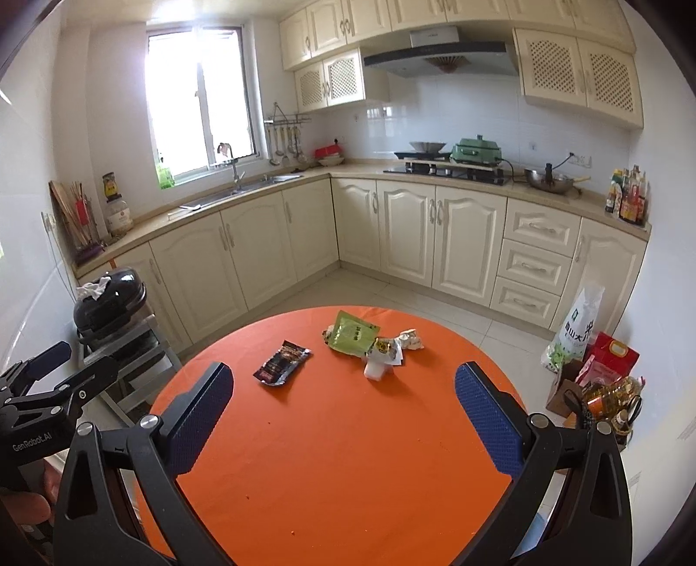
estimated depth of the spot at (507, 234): 122 centimetres
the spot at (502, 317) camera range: 144 centimetres
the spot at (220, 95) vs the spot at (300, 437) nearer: the spot at (300, 437)
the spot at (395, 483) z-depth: 25 centimetres
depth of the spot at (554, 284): 112 centimetres
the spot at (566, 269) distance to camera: 104 centimetres
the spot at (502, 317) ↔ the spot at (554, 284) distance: 42 centimetres
